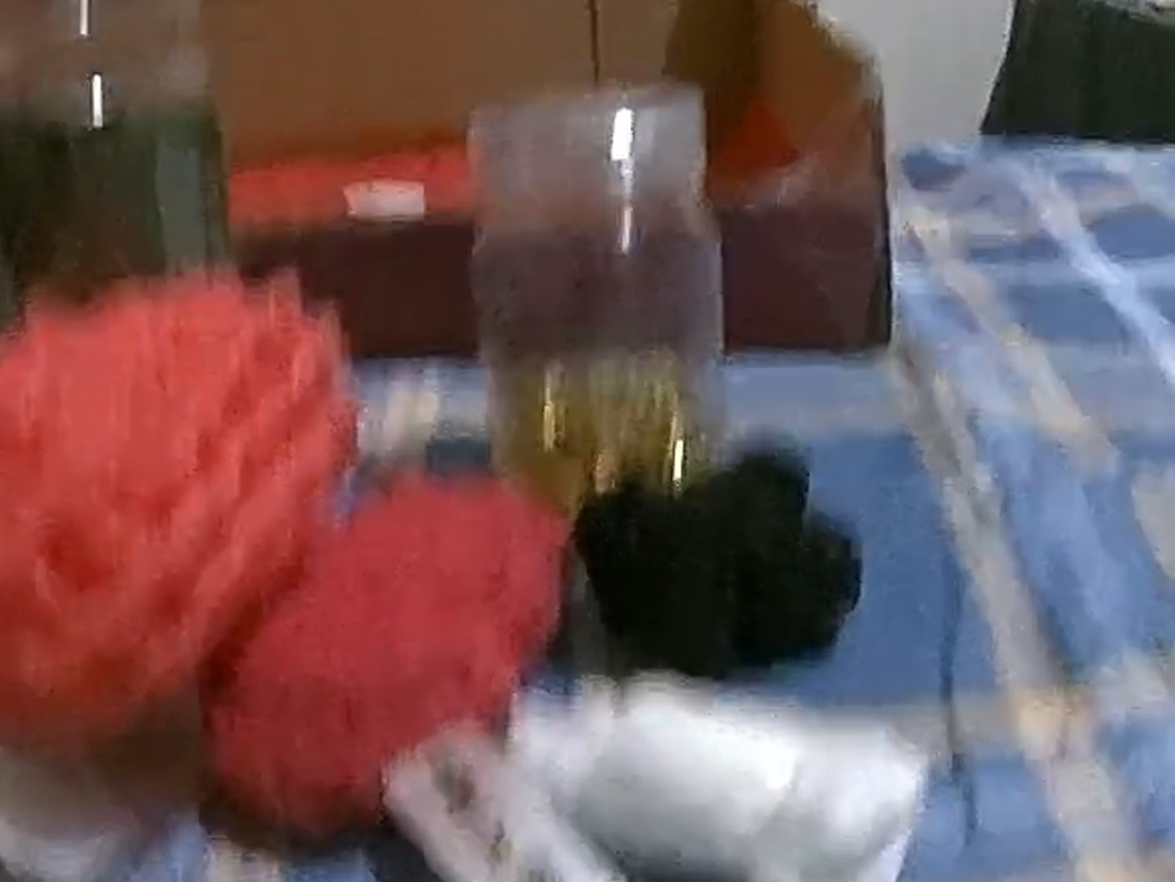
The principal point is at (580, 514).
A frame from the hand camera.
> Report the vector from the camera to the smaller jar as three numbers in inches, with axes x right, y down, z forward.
0.0, -1.8, 7.8
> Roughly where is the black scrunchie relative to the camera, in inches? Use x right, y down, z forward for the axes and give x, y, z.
0.8, 0.0, 7.0
